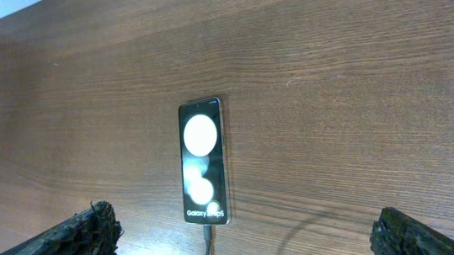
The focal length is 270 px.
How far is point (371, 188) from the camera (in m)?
0.274
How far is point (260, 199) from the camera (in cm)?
32.9
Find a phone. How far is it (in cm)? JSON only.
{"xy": [205, 182], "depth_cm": 36.1}
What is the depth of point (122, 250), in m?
0.429
